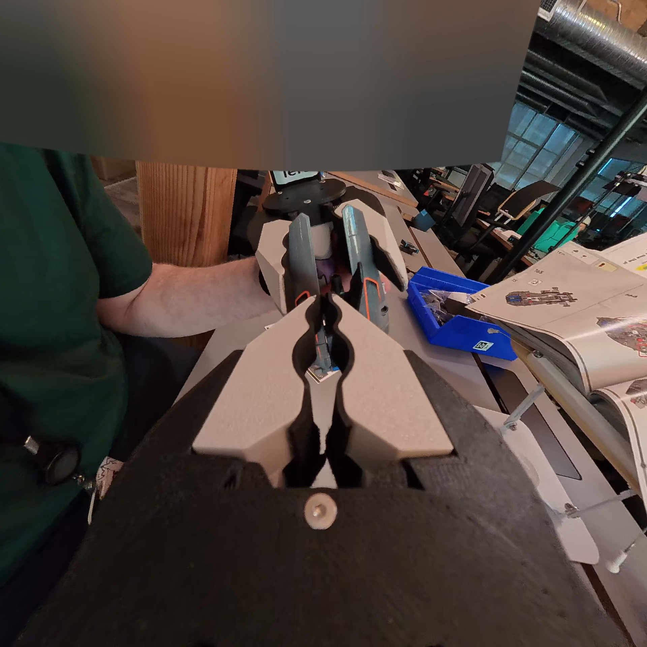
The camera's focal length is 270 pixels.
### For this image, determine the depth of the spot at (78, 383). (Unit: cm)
The depth of the spot at (78, 383) is 24.8 cm.

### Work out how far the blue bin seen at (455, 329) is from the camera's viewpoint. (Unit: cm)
In camera coordinates, the blue bin seen at (455, 329) has a depth of 60.8 cm.

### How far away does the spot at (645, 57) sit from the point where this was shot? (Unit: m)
In camera coordinates, the spot at (645, 57) has a depth of 3.294 m.

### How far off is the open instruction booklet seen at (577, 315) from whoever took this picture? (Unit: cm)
Measured from the camera, the open instruction booklet seen at (577, 315) is 36.7 cm away.

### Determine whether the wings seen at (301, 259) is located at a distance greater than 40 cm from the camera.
No.

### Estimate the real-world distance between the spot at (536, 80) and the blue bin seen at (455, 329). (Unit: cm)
The distance separating the spot at (536, 80) and the blue bin seen at (455, 329) is roughly 683.5 cm.

